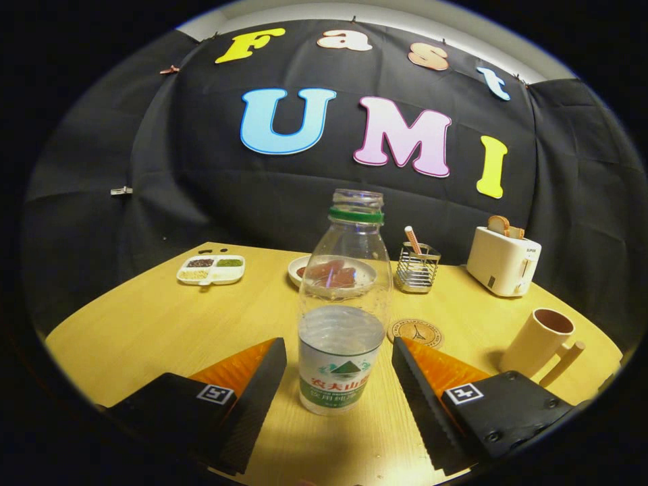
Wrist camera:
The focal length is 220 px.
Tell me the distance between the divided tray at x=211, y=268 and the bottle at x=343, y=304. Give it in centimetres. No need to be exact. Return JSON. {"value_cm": 44}
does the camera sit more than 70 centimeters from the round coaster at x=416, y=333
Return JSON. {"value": false}
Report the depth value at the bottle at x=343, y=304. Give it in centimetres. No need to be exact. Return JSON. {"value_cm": 13}
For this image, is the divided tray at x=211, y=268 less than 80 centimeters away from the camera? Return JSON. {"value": true}
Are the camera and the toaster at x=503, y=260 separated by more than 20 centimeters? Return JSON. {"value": true}
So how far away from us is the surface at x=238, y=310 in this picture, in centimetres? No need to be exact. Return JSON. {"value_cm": 35}
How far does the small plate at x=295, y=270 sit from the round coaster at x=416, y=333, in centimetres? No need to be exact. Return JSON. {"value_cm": 31}
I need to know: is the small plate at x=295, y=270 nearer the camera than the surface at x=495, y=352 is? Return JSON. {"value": false}
